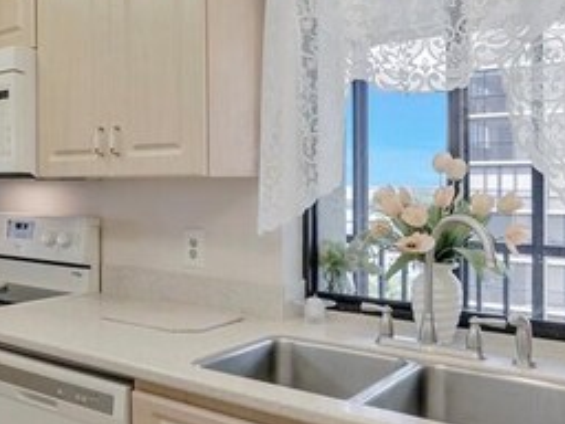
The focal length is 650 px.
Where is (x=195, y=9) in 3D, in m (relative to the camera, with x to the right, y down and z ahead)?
(-0.25, -0.58, 1.84)

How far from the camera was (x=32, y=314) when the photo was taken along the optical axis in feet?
6.37

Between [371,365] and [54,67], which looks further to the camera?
[54,67]

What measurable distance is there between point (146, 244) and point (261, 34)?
2.73 feet

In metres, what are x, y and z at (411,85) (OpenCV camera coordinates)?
(0.31, -0.33, 1.81)

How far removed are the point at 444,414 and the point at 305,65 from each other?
0.99m

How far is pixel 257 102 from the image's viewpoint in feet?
6.72

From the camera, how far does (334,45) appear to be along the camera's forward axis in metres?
1.92

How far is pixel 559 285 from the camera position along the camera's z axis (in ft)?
6.45

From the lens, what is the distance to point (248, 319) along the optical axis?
81.5 inches

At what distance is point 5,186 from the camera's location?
8.71ft

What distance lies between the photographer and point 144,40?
6.33 ft

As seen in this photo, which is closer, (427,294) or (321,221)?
(427,294)

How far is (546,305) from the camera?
6.49ft

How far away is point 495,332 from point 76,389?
1.11 m

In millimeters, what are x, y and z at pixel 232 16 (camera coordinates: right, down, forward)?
(-154, -579, 1936)

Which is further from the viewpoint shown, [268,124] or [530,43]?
[268,124]

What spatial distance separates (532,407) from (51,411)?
1.13 metres

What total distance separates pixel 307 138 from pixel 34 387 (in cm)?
104

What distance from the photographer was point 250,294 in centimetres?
213

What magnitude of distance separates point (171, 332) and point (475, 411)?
770mm
